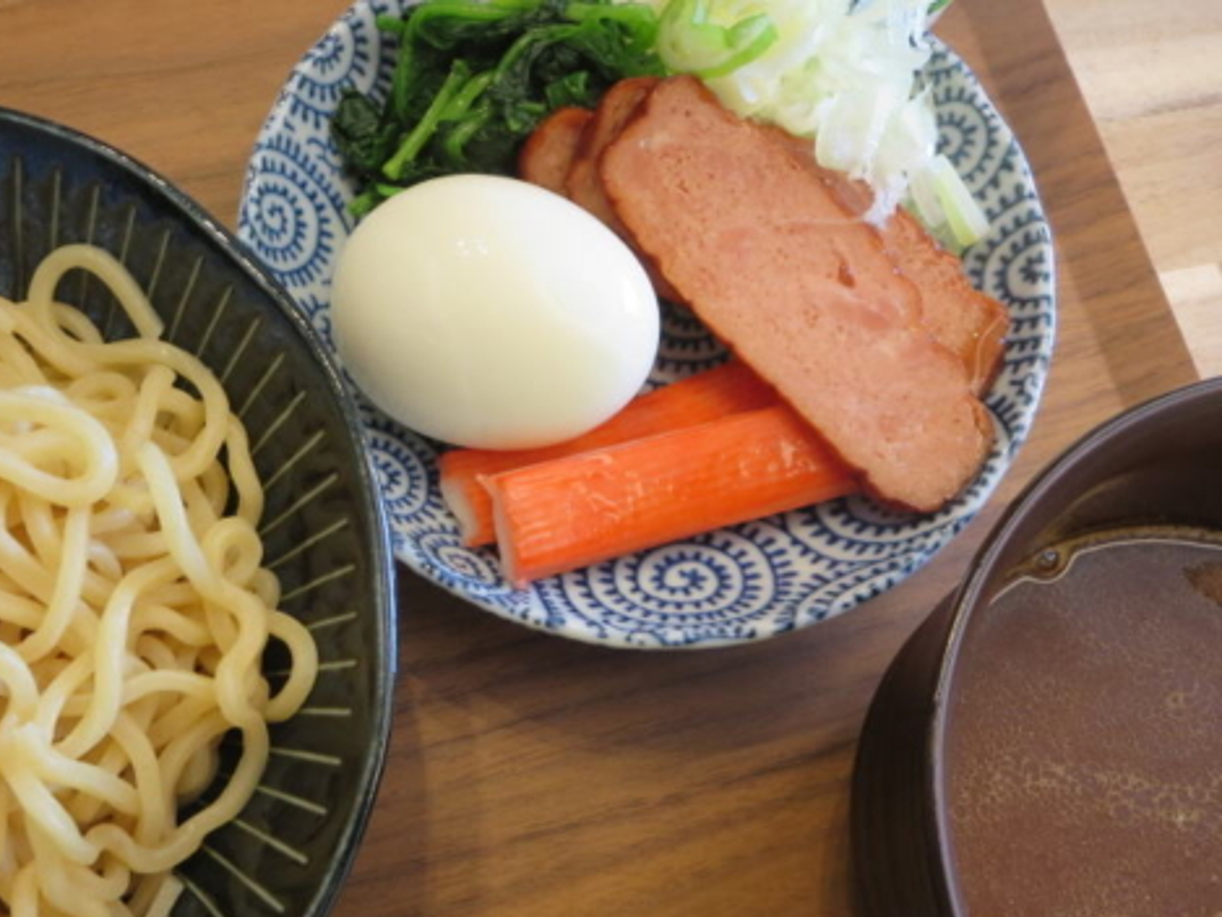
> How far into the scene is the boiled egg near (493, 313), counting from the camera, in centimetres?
28.0 centimetres
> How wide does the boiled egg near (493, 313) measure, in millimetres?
47 millimetres
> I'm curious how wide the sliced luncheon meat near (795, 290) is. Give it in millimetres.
34 millimetres
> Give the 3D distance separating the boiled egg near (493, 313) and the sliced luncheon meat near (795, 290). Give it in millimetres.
64 millimetres
